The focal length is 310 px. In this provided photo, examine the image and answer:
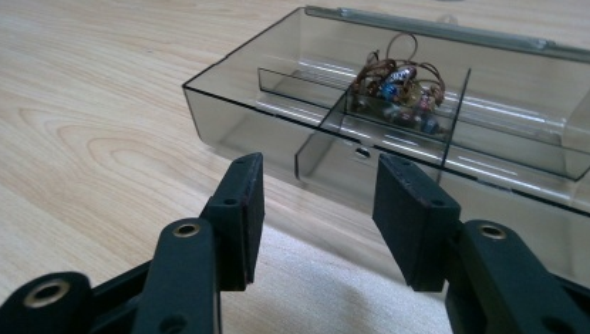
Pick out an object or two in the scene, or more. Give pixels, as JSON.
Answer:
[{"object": "clear plastic box", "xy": [293, 103]}]

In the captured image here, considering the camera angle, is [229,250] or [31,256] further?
[31,256]

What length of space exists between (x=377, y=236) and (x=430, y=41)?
0.431 feet

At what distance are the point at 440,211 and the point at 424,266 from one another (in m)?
0.015

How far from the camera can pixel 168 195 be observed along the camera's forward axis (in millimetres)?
158

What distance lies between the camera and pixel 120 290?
0.063 metres

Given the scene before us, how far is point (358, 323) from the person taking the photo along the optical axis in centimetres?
11.2

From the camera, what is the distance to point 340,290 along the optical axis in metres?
0.121

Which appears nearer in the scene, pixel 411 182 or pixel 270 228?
pixel 411 182

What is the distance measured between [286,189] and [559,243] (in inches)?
4.31

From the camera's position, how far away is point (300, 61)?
9.60 inches

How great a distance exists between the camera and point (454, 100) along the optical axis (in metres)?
0.208

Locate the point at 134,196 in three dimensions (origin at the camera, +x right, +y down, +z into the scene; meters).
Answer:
(-0.082, 0.015, 0.157)

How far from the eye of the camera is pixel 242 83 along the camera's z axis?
0.188 metres

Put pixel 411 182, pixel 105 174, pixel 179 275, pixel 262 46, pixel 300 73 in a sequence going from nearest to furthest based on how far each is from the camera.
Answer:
pixel 179 275 < pixel 411 182 < pixel 105 174 < pixel 262 46 < pixel 300 73

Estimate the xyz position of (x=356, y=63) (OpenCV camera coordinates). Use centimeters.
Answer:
(4.5, -7.7, 22.8)

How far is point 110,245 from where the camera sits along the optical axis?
0.137m

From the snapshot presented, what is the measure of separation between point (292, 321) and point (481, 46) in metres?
0.182
